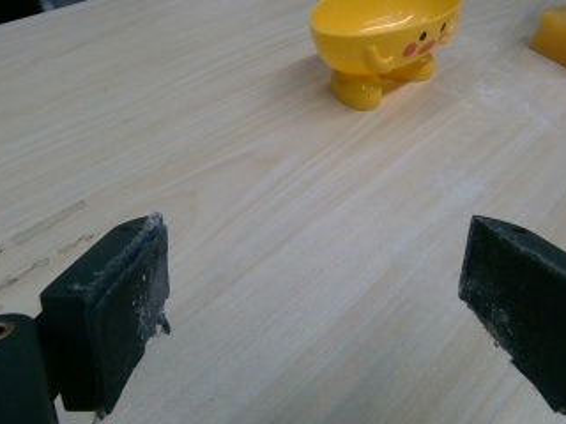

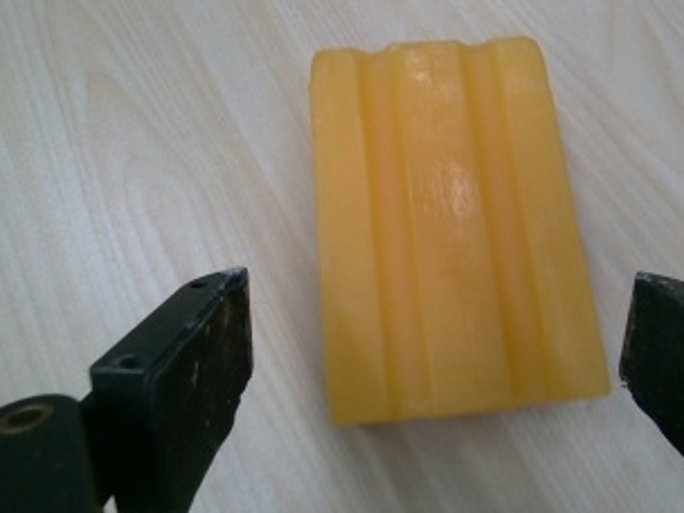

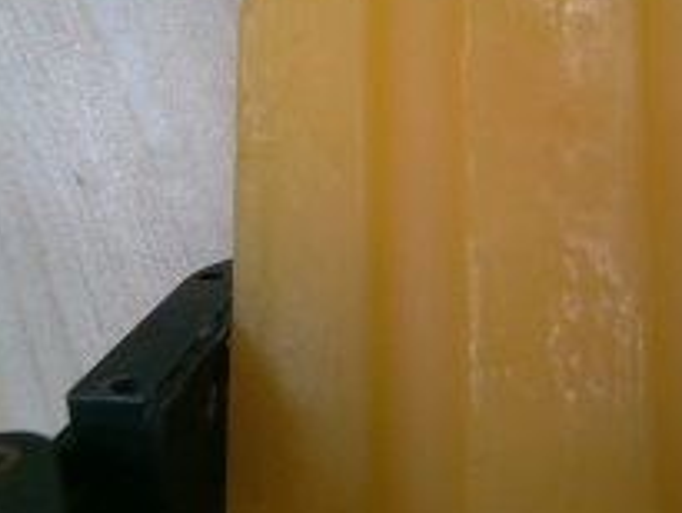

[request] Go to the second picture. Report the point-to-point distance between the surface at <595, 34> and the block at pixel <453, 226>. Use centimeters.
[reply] 11 cm.
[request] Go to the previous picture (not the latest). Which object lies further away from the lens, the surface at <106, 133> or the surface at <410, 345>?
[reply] The surface at <106, 133>.
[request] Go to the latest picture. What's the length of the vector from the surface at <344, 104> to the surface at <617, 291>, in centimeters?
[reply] 3 cm.
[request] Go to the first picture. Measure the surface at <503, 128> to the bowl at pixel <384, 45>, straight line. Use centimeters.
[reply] 10 cm.
